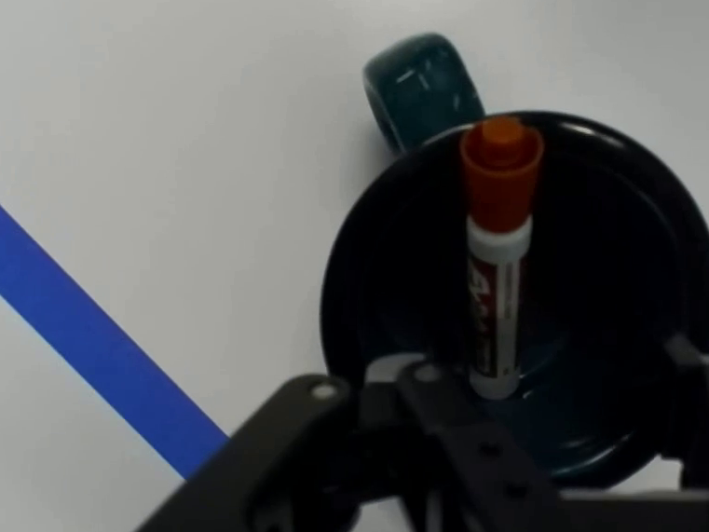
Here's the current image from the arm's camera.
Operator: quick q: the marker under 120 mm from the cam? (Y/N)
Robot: N.
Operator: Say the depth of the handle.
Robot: Roughly 181 mm.
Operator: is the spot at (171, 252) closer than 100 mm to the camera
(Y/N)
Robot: N.
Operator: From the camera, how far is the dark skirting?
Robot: Not in frame.
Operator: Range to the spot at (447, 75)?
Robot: Roughly 180 mm.
